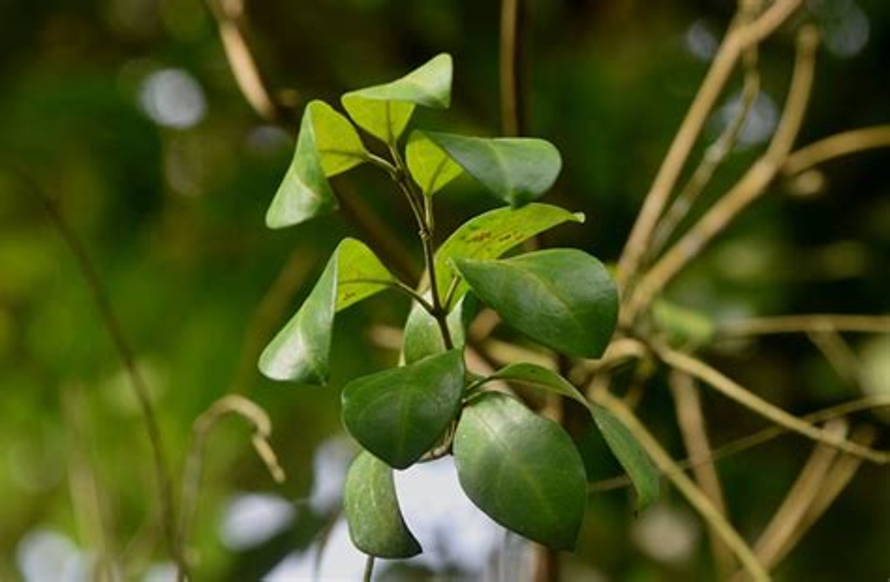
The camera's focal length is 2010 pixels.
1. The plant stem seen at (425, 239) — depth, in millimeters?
642 millimetres.
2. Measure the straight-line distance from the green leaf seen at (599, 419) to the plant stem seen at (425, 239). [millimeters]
It comes to 80 millimetres.
